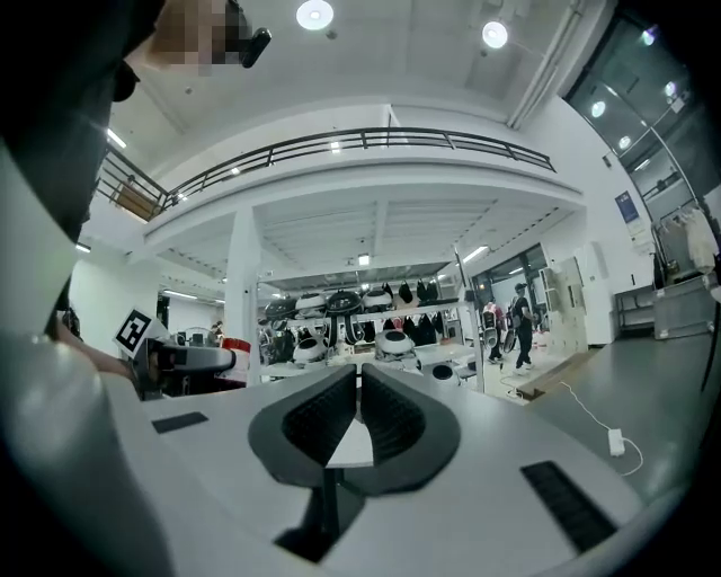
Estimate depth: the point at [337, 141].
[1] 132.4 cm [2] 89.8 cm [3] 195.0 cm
3
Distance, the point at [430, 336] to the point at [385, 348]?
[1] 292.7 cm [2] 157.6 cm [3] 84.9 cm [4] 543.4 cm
3
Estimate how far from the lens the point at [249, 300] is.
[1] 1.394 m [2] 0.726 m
1
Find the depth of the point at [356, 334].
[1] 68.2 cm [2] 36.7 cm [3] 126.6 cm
3
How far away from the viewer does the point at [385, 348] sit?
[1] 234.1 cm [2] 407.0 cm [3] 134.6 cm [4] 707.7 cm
3
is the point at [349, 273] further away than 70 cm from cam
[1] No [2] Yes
2
